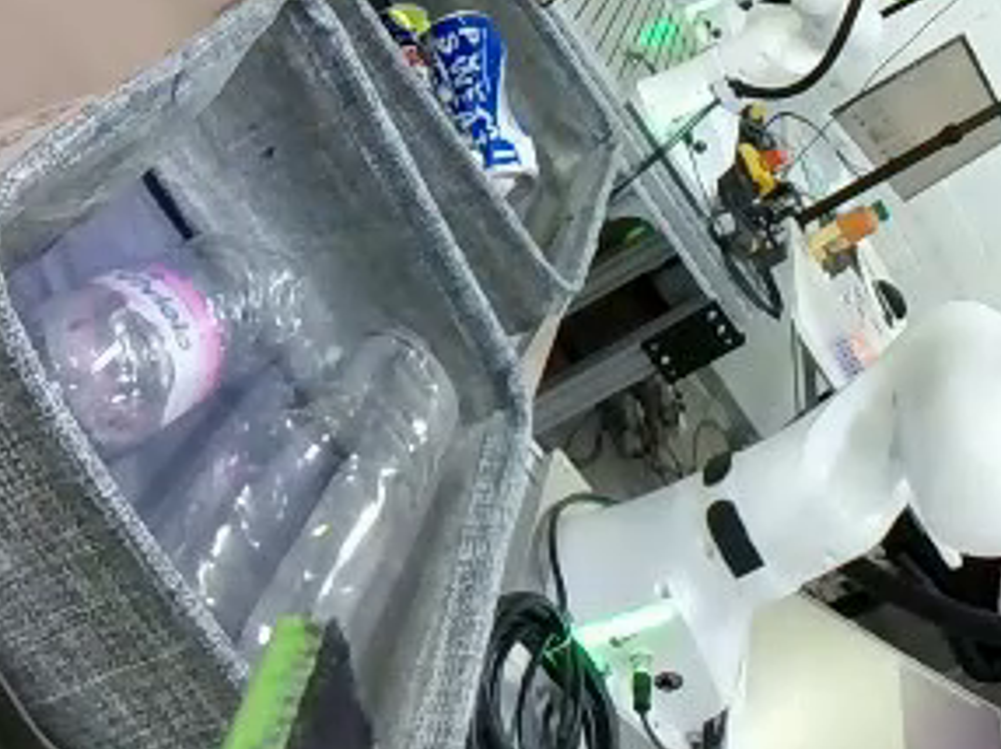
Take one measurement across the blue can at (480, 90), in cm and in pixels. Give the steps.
True size ≈ 11.8 cm
Edge pixels: (456, 12), (510, 186)
Size in the image = √((510 - 456)² + (186 - 12)²) = 182 px
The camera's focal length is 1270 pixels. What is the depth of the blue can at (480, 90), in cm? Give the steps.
Distance = focal length · true size / size in the image = 1270 · 11.8 / 182 = 82.3 cm
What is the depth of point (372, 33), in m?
0.600
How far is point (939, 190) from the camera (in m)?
3.540
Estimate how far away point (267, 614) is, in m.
0.445
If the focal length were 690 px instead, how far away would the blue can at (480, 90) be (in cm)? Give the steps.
Distance = focal length · true size / size in the image = 690 · 11.8 / 182 = 44.7 cm
